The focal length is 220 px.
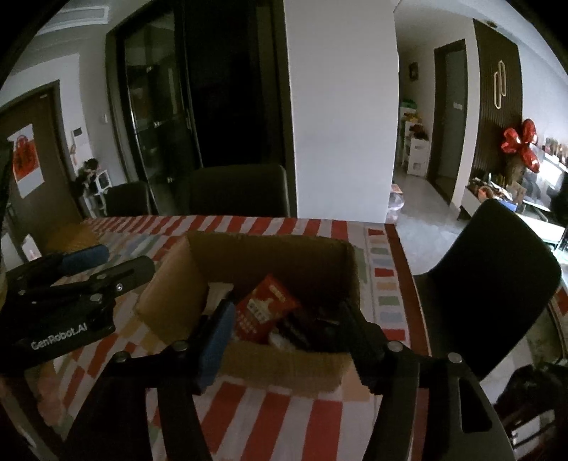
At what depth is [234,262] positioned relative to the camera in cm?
31.2

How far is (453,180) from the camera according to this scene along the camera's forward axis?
2.071 m

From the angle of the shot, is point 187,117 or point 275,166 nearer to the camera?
point 275,166

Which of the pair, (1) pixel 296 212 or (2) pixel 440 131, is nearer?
(1) pixel 296 212

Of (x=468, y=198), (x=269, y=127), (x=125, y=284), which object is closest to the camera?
(x=125, y=284)

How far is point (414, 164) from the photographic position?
2.831 metres

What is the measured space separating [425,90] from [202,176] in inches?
142.32

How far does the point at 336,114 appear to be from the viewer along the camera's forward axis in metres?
1.037

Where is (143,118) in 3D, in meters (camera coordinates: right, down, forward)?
(-1.199, -1.050, 1.312)

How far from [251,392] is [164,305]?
6.54 inches

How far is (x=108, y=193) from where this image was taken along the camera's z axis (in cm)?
78.5

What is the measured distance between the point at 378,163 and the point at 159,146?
1680 millimetres

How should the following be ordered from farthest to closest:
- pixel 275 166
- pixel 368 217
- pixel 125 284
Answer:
1. pixel 368 217
2. pixel 275 166
3. pixel 125 284

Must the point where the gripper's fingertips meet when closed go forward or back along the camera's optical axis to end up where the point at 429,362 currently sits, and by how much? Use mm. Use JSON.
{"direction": "back", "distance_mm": 67}

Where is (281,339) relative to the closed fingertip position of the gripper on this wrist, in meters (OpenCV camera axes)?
(-0.009, 0.087, 0.137)

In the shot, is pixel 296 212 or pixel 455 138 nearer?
pixel 296 212

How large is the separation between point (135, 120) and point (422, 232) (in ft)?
9.095

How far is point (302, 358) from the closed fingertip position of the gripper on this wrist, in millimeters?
63

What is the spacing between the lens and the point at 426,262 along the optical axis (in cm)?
145.8

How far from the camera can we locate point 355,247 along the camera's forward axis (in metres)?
0.486

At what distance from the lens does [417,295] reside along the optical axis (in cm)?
35.6

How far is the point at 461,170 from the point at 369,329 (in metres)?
2.682

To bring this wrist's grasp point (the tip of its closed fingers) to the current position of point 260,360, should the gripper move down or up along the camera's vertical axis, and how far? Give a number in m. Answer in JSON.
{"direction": "down", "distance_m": 0.068}

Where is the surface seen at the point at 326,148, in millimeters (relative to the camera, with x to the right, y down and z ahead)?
(224, -560, 1176)

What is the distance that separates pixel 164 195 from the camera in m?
1.771

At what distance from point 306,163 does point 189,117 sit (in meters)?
0.921

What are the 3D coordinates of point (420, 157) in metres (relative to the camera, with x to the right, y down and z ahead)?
(2.038, -1.329, 2.722)
